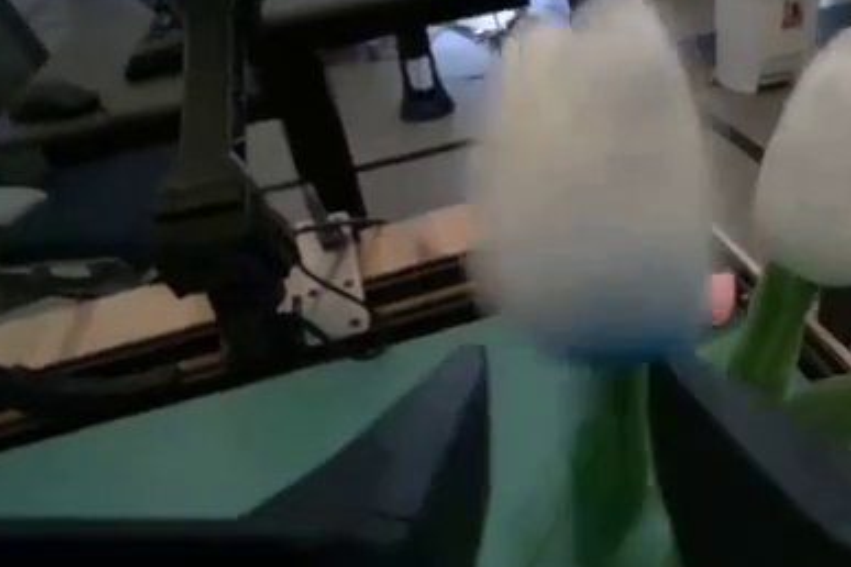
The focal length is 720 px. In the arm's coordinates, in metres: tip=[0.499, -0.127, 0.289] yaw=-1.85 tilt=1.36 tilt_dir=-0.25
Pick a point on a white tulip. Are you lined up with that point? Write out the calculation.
White tulip: pixel (594, 183)
Spot straight below the gripper: (576, 372)
Offset right in the image ~ 0.005 m
Offset up in the image ~ 0.000 m
Image right, in the arm's axes = (cos(yaw), sin(yaw)) = (cos(-1.85), sin(-1.85)) = (-0.276, -0.961)
Image up, in the arm's axes = (-sin(yaw), cos(yaw)) = (0.961, -0.276)
Move = offset right * image right + offset up * image up = 0.005 * (-0.276, -0.961) + 0.000 * (0.961, -0.276) = (-0.001, -0.005) m
Goal = tip + move = (0.499, -0.127) + (-0.001, -0.005) = (0.498, -0.132) m
Distance to move = sqrt((-0.001)**2 + (-0.005)**2) = 0.005 m
Lined up (within 0.02 m)? 0.005 < 0.02, so yes
